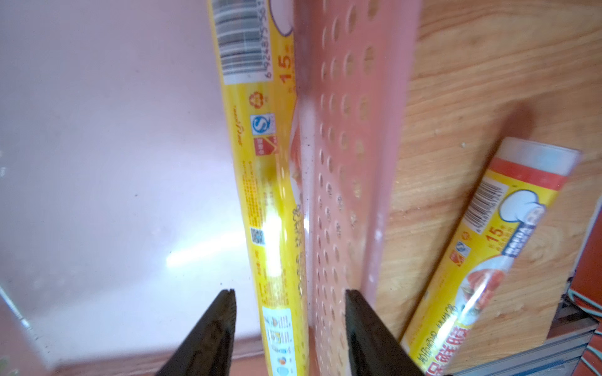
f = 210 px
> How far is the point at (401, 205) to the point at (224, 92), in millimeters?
157 mm.
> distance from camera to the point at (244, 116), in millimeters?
99 mm.
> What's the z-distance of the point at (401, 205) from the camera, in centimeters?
17.9 cm.
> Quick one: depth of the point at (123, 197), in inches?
5.6 in.
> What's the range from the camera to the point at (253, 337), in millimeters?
208 mm.
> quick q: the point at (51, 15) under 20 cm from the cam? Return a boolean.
True
